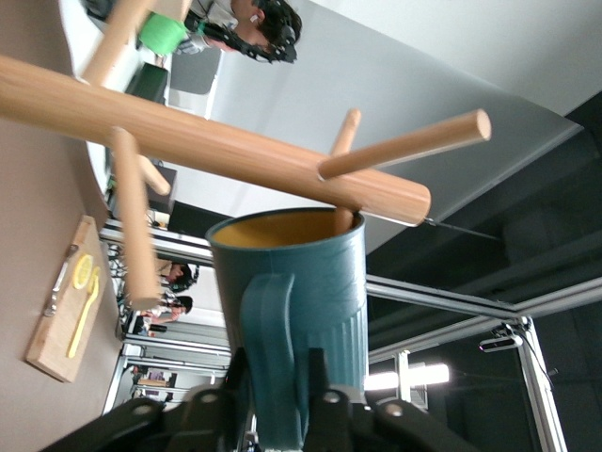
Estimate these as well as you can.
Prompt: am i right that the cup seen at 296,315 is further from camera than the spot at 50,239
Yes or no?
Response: No

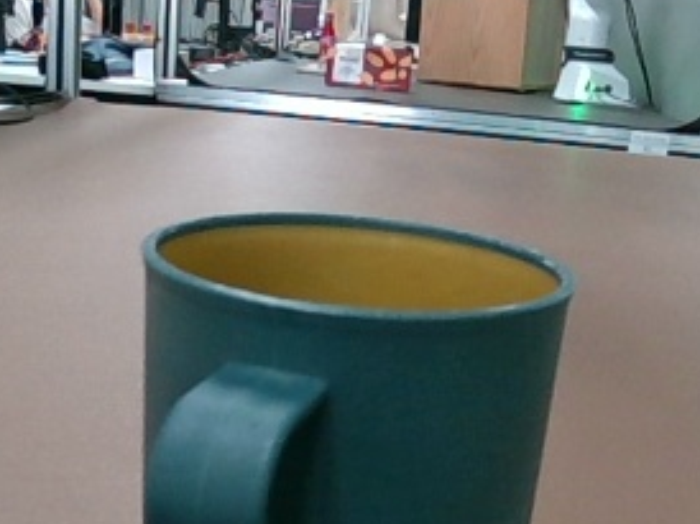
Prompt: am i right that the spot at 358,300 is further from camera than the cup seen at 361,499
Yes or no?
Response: Yes

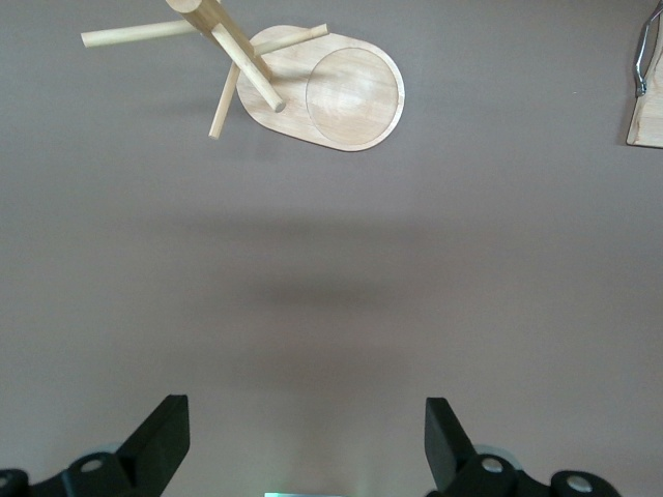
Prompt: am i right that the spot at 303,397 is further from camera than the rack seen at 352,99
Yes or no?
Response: Yes

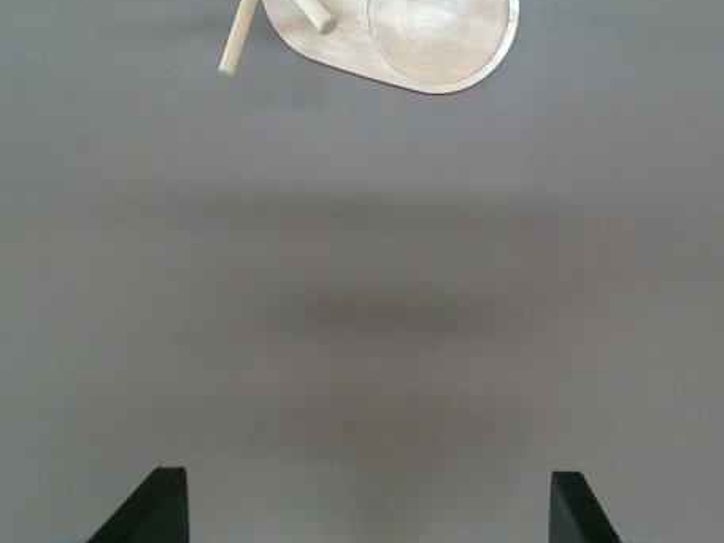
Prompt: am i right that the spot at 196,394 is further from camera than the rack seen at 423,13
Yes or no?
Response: Yes

